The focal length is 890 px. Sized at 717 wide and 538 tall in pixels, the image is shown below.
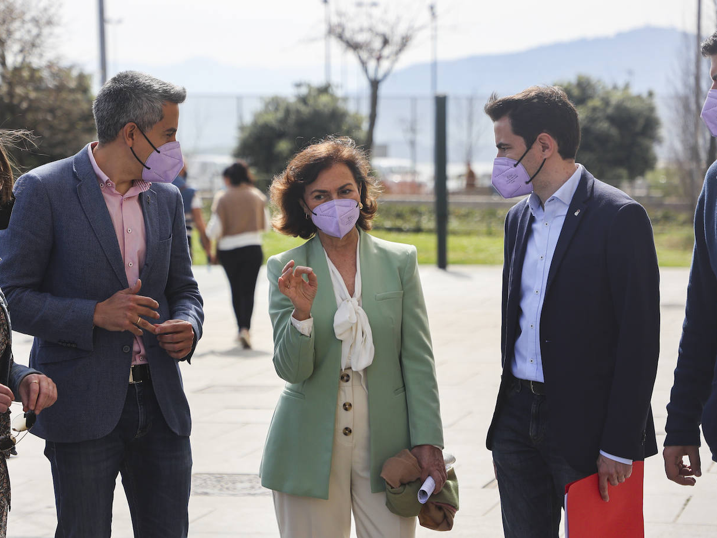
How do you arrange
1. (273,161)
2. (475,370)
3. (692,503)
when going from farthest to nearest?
(273,161), (475,370), (692,503)

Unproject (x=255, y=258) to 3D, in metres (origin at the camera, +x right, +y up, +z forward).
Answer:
(-1.14, 0.11, 9.79)

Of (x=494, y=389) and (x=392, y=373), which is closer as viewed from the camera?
(x=392, y=373)

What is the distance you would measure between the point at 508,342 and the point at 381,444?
58 centimetres

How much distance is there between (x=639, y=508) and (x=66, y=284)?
2.04 meters

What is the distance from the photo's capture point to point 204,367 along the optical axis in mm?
8734

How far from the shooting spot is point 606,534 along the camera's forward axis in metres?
2.82

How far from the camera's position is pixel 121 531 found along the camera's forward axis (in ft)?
15.3

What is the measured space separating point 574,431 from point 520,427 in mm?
213

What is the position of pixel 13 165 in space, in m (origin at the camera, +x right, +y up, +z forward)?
(-1.13, 0.34, 2.90)

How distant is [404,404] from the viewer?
3.13 m

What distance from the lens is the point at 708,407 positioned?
2870mm

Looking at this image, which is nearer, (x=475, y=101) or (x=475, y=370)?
(x=475, y=370)

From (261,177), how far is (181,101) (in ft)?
94.0

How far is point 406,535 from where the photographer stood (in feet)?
10.2

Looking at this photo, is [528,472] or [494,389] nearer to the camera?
[528,472]

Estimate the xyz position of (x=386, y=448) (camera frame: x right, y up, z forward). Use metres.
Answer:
(0.10, -0.62, 3.07)

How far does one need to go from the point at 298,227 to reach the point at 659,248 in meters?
18.8

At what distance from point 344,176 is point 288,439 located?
3.16 ft

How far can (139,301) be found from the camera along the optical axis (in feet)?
9.46

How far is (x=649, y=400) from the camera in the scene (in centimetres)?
291

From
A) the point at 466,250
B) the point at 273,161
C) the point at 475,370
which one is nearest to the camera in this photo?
the point at 475,370

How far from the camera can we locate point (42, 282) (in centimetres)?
304
